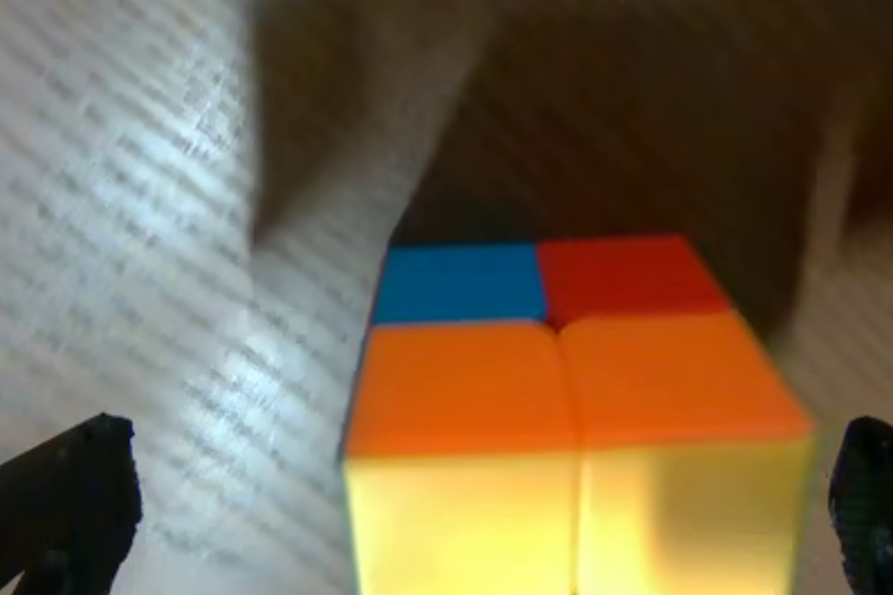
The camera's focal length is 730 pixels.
Input: Which way along the left-right axis of the frame is the multicolour cube at column 582, row 432 from the hand?
Output: right
Input: In the photo, do the fingertips sit to the right or to the left of the block at column 696, row 432?
Output: left
Input: Considering only vertical motion in the image, which direction moves the gripper toward the block at column 696, row 432?
Output: up
